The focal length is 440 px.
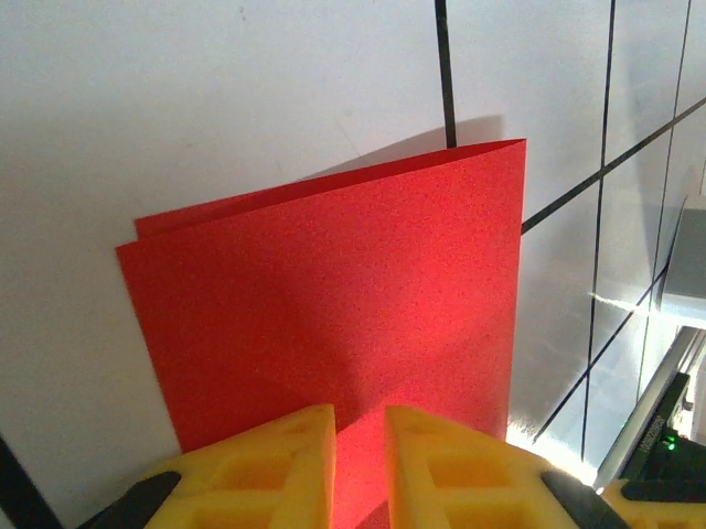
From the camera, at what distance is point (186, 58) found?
0.061 m

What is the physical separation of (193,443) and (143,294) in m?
0.028

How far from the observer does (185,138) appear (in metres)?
0.063

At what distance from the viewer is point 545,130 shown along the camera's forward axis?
136 millimetres

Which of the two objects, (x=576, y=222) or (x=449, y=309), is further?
(x=576, y=222)

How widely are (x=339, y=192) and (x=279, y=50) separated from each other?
0.99 inches

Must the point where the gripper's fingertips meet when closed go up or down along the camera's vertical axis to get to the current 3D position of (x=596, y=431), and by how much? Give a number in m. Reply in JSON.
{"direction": "down", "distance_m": 0.062}

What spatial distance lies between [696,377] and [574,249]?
0.436 m

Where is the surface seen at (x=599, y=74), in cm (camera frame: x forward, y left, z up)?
(15.6, -9.0, 7.0)

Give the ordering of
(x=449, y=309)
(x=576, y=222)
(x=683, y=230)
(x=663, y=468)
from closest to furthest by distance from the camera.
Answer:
(x=449, y=309) < (x=576, y=222) < (x=683, y=230) < (x=663, y=468)

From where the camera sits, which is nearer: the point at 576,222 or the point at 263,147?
the point at 263,147

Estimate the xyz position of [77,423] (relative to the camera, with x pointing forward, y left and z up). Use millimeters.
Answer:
(60, 38, -22)

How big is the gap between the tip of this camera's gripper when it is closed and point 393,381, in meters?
0.015

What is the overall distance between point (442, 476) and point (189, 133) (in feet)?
0.220

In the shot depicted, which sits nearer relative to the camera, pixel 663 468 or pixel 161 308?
pixel 161 308

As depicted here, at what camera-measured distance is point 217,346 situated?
0.071 metres

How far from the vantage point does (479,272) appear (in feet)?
0.381

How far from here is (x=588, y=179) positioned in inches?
6.61

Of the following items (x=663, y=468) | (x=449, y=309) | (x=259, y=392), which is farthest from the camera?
(x=663, y=468)

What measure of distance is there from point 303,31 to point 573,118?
4.48 inches

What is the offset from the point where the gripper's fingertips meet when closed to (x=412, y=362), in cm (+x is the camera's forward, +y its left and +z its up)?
(1.2, -1.3, 1.1)

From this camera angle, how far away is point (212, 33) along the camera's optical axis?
0.062m

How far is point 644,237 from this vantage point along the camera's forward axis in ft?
0.788

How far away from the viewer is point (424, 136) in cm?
9.8

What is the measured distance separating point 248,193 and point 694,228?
0.318 metres

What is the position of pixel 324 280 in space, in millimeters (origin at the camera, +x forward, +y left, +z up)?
(82, 5, -2)

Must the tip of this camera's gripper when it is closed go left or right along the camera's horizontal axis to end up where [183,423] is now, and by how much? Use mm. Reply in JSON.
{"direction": "left", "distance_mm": 29}
